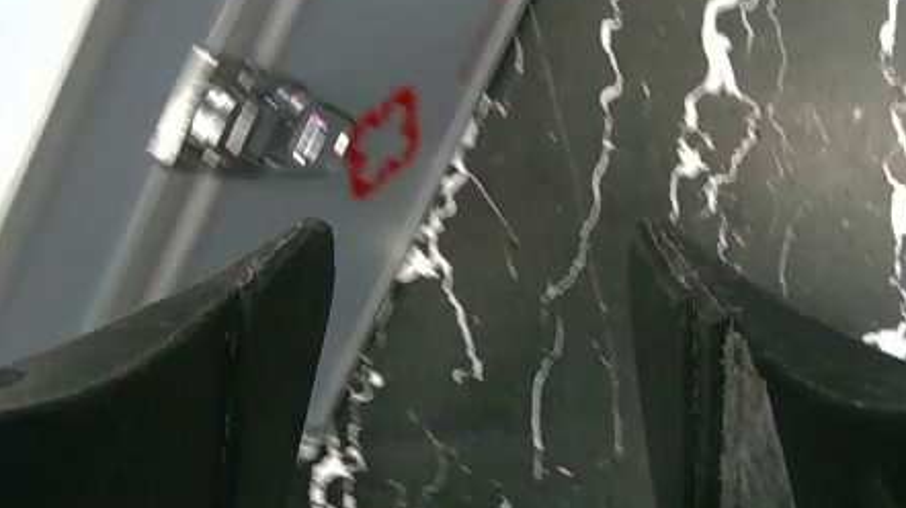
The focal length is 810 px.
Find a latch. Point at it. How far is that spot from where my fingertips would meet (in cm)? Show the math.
Where the fingertips would meet: at (478, 233), depth: about 14.9 cm
Latch: at (236, 119), depth: about 18.9 cm
Forward = object depth - fingertip depth = 18.9 - 14.9 = 4.0 cm
Right of the fingertips: about -5.9 cm
Down from the fingertips: about -2.2 cm
Distance = sqrt(forward^2 + right^2 + down^2) = sqrt(4.0^2 + (-5.9)^2 + (-2.2)^2) = 7.5 cm
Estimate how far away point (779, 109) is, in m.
0.255
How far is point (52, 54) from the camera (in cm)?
15.6
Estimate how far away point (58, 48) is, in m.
0.156
